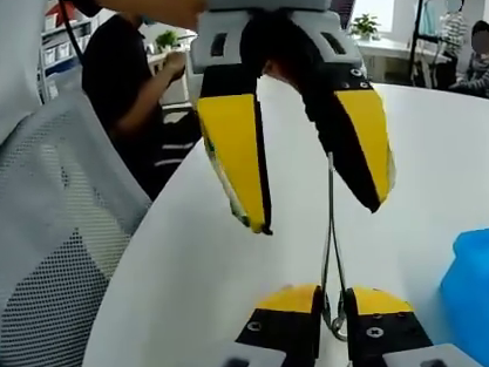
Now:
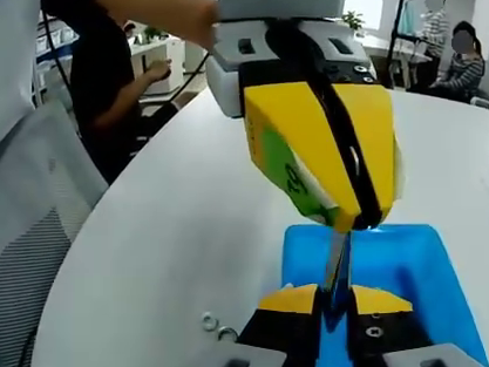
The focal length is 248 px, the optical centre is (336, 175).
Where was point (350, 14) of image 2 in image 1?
[364, 17]
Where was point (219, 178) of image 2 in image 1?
[306, 187]
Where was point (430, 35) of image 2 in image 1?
[452, 36]
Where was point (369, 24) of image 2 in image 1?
[384, 26]
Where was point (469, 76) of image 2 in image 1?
out of view
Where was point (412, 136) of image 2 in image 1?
[477, 137]
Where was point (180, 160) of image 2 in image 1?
hidden
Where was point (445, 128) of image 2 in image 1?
out of view
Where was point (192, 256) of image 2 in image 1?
hidden
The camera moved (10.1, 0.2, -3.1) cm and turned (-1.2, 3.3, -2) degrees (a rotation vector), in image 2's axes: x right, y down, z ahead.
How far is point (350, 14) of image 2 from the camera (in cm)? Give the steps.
Same point in image 1: (364, 17)
Lens distortion: too large to triangulate
Depth ≈ 265.6 cm
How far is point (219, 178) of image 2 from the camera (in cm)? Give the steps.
Same point in image 1: (306, 187)
Lens distortion: too large to triangulate
Depth ≈ 29.1 cm
